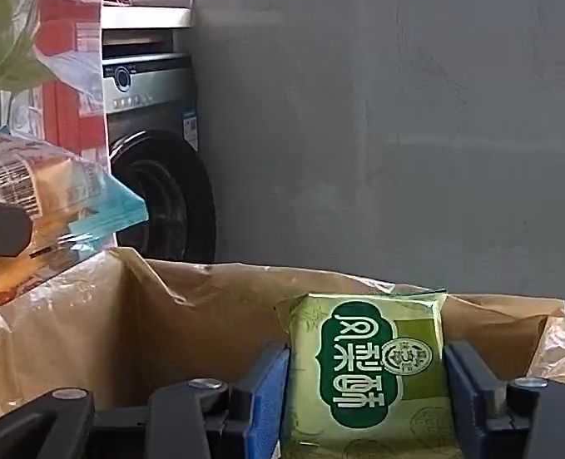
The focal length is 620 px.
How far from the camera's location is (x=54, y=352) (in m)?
0.36

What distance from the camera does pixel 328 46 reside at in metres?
1.34

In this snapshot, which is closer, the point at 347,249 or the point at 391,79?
the point at 391,79

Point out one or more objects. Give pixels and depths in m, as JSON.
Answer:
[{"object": "green pastry packet", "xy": [369, 370], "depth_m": 0.122}, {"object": "brown paper bag", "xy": [203, 320], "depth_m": 0.383}]

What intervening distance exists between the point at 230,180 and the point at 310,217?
22.0 cm

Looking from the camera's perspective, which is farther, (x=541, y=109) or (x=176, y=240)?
(x=176, y=240)

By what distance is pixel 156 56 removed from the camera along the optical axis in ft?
4.37

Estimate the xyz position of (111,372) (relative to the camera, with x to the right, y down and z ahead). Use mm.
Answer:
(-118, 97, 404)

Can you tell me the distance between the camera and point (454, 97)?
1262 mm

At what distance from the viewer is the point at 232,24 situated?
1.42 meters

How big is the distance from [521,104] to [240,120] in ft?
2.13

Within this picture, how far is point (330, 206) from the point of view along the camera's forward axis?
1.44m

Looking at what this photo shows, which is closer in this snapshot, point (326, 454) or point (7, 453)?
point (7, 453)

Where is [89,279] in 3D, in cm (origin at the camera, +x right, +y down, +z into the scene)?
(-12.7, 3.3, 39.4)

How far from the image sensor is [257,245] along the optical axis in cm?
154.4

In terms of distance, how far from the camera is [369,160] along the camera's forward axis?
4.506 feet

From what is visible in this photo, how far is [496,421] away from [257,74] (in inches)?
54.70

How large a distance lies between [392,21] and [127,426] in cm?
129.8
